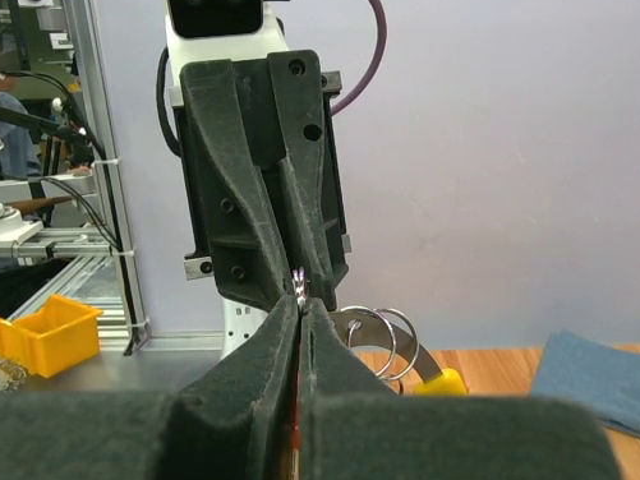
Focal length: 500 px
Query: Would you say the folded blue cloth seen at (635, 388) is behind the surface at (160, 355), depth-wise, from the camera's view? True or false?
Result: false
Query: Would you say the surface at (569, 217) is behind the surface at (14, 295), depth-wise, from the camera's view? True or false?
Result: false
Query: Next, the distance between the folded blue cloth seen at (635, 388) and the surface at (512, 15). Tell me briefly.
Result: Roughly 58.0 centimeters.
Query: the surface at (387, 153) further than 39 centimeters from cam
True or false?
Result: true
